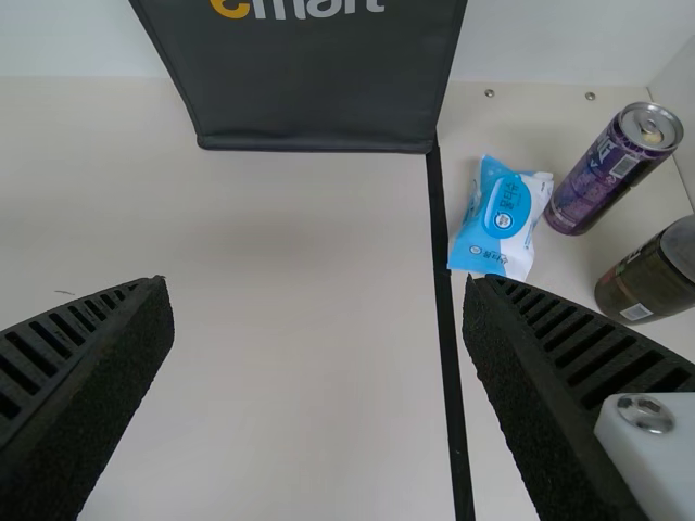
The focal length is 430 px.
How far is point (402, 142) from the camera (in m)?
0.539
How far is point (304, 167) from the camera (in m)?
0.537
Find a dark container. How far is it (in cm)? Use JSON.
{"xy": [651, 277], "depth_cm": 37.9}
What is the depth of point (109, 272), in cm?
47.2
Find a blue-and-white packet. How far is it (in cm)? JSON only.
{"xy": [500, 216], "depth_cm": 44.5}
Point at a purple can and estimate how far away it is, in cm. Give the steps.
Pixel: (608, 174)
Opposite edges: (589, 147), (630, 187)
Span in the image = √((630 − 589)² + (187 − 147)²) = 57 px
Physical span ≈ 5.5 cm
Depth = focal length × physical span ÷ span in the image = 430 × 5.5 ÷ 57 = 41.5 cm
